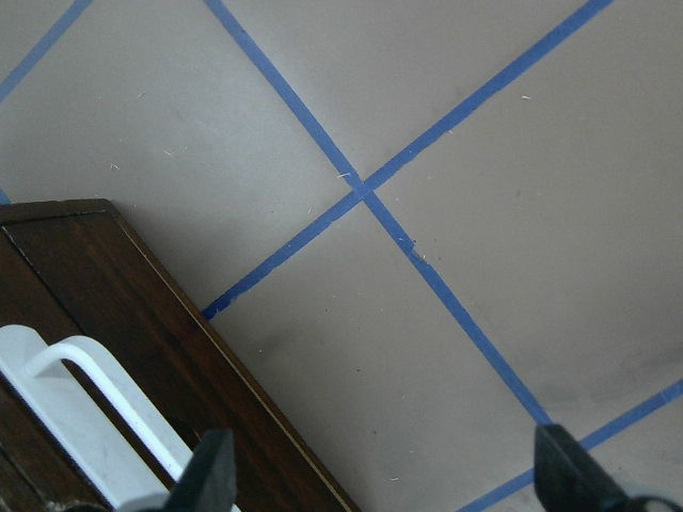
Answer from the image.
[INFO] sensor-to-point <300, 460> distance (cm): 37.3
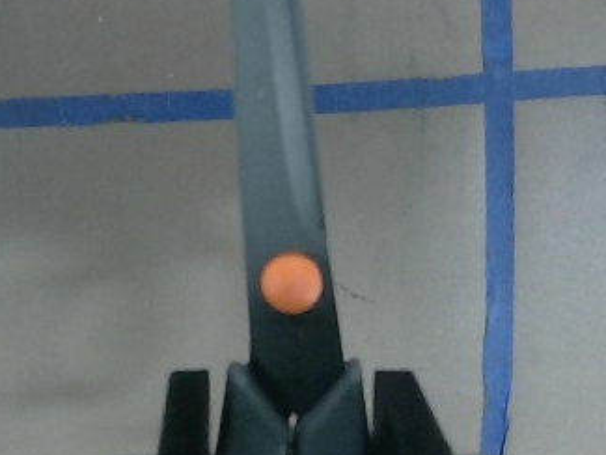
[INFO] sensor-to-point <165, 13> distance (cm): 28.6
